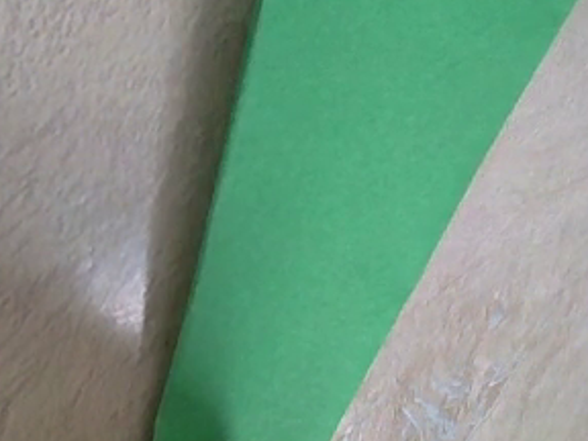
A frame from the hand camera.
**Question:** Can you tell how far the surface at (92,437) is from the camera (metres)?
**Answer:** Roughly 0.081 metres.

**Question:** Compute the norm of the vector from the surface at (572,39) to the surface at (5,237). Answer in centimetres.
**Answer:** Roughly 9.4 centimetres.

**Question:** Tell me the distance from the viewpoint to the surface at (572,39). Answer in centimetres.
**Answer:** Roughly 12.7 centimetres.

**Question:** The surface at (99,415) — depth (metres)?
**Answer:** Roughly 0.081 metres.

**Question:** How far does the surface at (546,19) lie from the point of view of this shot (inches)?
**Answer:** Roughly 4.4 inches.

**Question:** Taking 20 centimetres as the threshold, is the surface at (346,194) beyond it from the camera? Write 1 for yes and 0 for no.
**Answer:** 0

